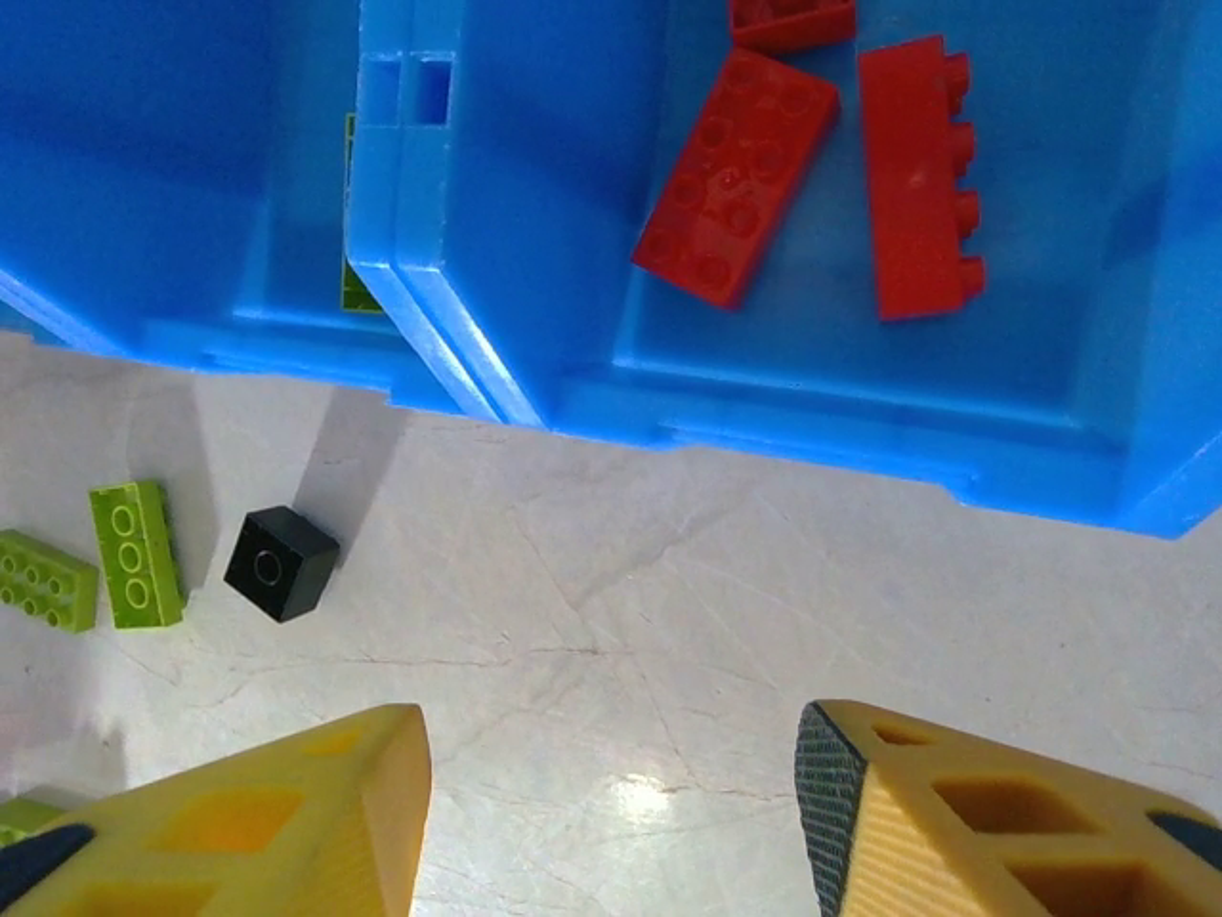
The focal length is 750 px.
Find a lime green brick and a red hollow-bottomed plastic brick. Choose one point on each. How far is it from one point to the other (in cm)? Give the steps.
Lime green brick: pixel (128, 511), depth ≈ 31.9 cm
Red hollow-bottomed plastic brick: pixel (770, 113), depth ≈ 20.1 cm
Gap in the image plane ≈ 27.4 cm
Depth gap = 31.9 - 20.1 = 11.8 cm
Straight-line distance = √(gap in the image plane² + depth gap²) = √(27.4² + 11.8²) = 29.8 cm
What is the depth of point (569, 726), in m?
0.27
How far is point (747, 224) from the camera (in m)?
0.21
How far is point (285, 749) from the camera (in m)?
0.08
